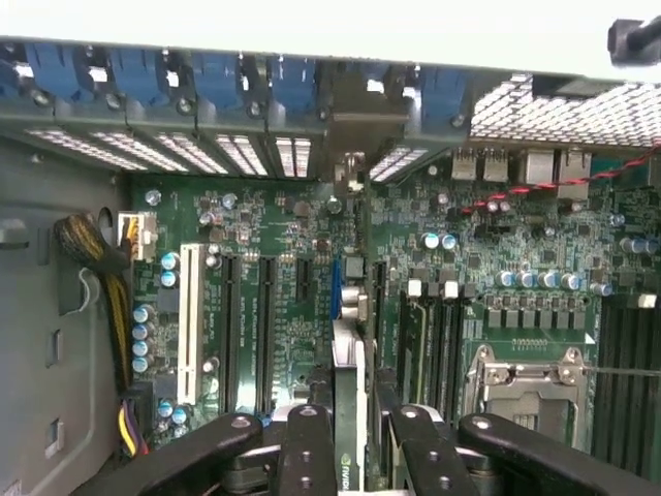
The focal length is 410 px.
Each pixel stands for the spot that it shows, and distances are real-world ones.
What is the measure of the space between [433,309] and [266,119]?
0.507 ft

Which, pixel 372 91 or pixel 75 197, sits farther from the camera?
pixel 75 197

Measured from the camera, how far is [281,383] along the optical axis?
0.231 meters

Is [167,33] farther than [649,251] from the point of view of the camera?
No

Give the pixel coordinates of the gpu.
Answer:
(350, 413)

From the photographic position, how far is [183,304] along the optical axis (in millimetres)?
214

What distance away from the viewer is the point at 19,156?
141 mm

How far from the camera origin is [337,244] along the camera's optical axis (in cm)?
23.0

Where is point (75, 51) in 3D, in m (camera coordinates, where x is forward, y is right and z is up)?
(0.103, -0.065, 0.052)

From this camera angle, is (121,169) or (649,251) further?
(649,251)

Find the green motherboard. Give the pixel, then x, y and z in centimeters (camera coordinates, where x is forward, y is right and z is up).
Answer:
(288, 299), at (23.0, -2.3, -2.6)

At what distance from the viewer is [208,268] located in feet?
0.734

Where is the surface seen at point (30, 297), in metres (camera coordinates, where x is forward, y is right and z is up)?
(0.151, -0.112, -0.017)

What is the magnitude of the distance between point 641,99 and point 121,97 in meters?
0.169

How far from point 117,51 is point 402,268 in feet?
0.569

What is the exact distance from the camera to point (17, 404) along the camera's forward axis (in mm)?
146

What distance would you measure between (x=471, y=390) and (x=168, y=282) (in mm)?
182

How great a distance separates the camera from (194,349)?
214mm

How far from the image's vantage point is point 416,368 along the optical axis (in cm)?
23.2
